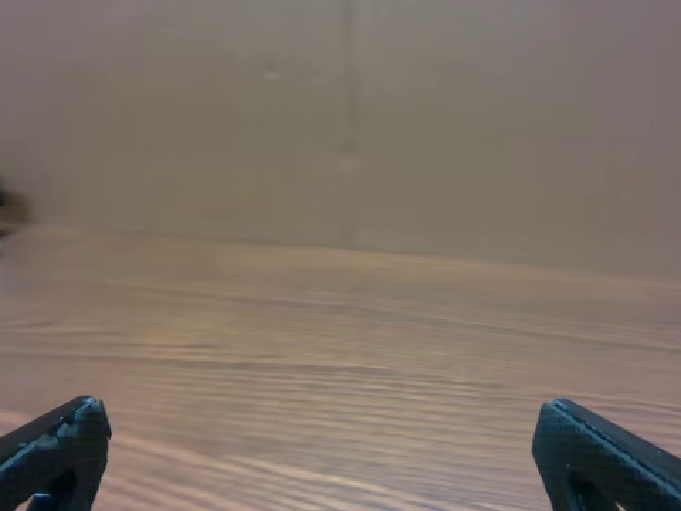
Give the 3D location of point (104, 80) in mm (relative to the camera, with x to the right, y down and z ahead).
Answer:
(-325, -241, 615)

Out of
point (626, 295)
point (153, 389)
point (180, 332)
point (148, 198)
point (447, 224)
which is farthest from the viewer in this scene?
point (148, 198)

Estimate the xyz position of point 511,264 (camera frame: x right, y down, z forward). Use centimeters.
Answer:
(22.3, 1.2, 61.2)

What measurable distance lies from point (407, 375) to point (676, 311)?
12.60 inches

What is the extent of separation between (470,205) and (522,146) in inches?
3.62

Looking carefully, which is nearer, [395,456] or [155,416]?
[395,456]

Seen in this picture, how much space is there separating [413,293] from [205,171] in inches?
13.33

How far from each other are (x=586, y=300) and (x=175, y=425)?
44.8cm

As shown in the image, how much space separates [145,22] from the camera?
0.569 metres

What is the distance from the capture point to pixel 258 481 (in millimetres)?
304

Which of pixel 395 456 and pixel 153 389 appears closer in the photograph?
pixel 395 456

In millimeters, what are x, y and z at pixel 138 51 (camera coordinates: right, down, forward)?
(-265, -267, 588)

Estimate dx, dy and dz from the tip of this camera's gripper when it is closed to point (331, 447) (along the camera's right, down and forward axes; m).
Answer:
(-0.003, 0.104, 0.237)

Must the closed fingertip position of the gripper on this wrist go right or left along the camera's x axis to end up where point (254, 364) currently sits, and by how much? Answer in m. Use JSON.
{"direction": "left", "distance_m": 0.074}

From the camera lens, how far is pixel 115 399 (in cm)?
37.3

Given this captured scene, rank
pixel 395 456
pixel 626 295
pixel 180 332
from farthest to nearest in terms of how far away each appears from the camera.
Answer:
pixel 626 295
pixel 180 332
pixel 395 456

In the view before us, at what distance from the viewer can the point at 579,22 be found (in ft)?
1.596

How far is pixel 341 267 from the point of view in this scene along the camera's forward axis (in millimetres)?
603

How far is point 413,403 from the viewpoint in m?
0.374

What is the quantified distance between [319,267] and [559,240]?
1.004ft

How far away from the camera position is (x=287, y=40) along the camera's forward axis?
0.549 meters

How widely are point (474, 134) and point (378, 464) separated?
1.303 feet

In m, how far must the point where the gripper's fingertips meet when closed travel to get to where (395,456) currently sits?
0.258

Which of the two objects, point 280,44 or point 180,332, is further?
point 280,44

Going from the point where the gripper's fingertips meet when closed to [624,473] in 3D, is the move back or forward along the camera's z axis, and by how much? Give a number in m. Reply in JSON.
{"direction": "back", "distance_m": 0.025}

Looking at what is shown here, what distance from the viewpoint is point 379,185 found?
60.6 cm

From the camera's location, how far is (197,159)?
2.101 feet
